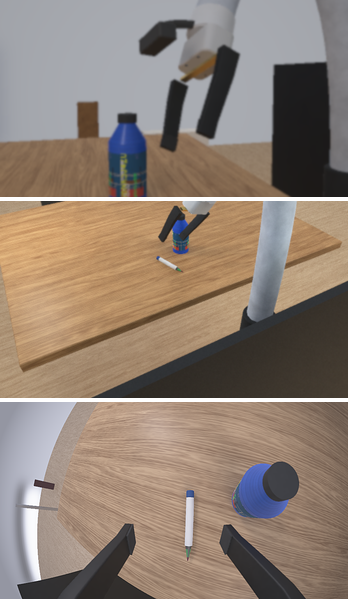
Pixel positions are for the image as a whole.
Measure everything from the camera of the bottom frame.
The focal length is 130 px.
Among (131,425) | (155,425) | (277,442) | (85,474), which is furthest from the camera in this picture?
(85,474)

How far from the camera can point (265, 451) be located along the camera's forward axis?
20.0cm

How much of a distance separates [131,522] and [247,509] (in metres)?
0.23

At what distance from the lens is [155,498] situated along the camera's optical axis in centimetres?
26.1

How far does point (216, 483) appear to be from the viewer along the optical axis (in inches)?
8.91

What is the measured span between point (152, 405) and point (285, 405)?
0.35 meters

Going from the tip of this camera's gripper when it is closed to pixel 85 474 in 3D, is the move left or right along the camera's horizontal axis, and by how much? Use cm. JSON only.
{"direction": "left", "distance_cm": 28.4}

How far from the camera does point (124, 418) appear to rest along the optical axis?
325 mm

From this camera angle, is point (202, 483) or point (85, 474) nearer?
point (202, 483)

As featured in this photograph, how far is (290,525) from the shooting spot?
173mm

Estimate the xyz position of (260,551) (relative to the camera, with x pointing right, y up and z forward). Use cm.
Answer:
(15.0, -8.7, 18.7)

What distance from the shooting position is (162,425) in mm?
277

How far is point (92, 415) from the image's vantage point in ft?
1.32

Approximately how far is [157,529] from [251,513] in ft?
0.58

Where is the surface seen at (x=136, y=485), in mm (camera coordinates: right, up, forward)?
(-80, 32, 279)

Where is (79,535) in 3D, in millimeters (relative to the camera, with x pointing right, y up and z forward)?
(-292, -110, 334)

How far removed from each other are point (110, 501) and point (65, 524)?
0.865ft

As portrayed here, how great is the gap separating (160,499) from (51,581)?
0.69 m

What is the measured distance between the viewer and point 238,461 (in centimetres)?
21.6

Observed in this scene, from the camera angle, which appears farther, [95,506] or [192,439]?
[95,506]

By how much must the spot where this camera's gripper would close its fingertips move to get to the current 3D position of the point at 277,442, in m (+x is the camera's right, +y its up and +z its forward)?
(0.200, 0.149, 0.060)

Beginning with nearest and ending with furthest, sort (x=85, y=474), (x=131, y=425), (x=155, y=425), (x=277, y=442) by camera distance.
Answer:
(x=277, y=442), (x=155, y=425), (x=131, y=425), (x=85, y=474)

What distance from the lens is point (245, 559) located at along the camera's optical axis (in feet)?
0.30

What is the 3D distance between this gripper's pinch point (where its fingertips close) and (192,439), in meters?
0.20

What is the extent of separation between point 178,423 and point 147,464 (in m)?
0.12
